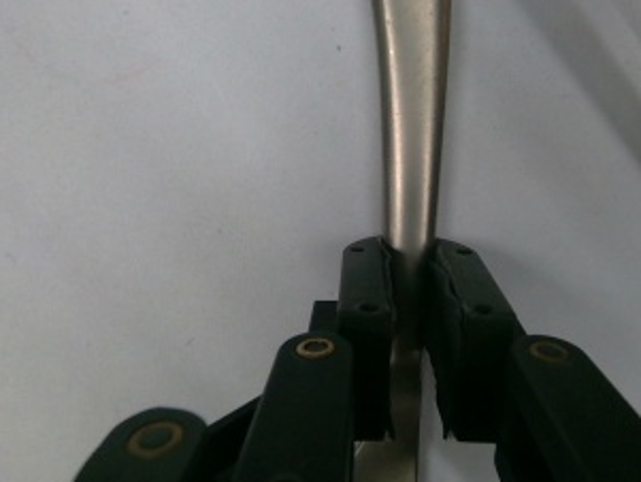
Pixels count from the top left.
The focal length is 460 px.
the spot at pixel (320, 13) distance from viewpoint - 10 centimeters
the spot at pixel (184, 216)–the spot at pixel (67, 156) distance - 3 centimeters
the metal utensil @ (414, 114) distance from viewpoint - 8 centimeters
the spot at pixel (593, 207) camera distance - 10 centimeters
